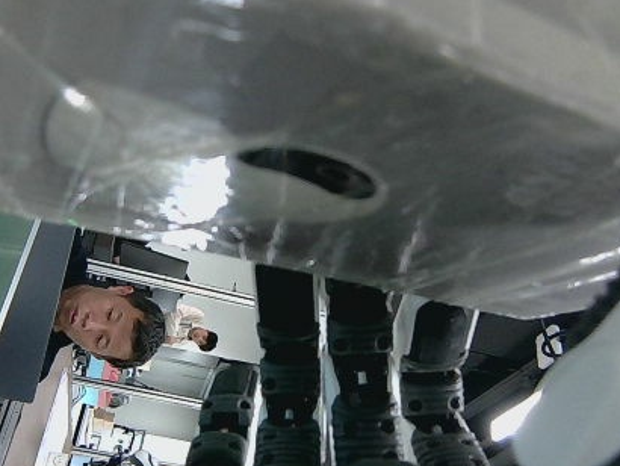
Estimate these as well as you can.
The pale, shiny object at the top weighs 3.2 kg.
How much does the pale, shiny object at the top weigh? 3.2 kg
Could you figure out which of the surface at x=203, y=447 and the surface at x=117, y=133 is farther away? The surface at x=203, y=447
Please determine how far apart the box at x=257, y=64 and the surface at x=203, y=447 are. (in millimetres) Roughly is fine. 127 mm
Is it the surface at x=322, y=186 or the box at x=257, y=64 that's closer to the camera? The box at x=257, y=64
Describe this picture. A robot hand with black fingers is up close to a pale, shiny plastic-looking object, with two people and cluttered shelves in a room behind, all seen at a tilted angle.
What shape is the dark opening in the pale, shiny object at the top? It is a long, narrow oval.
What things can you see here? A shiny plastic-looking object, black robot fingers, two people, shelving with assorted items, and a bright light.
